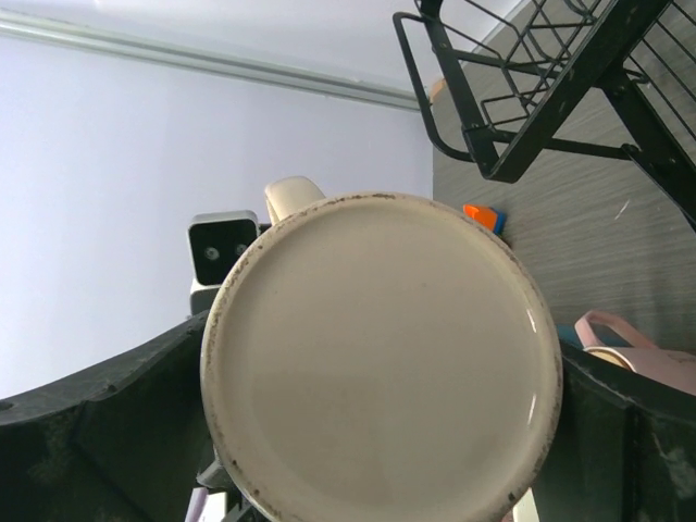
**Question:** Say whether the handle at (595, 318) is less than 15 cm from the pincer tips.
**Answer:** No.

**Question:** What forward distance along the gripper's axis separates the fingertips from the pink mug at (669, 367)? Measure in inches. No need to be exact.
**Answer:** 3 in more.

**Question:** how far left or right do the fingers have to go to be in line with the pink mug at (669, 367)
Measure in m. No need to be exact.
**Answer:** Roughly 0.22 m right.

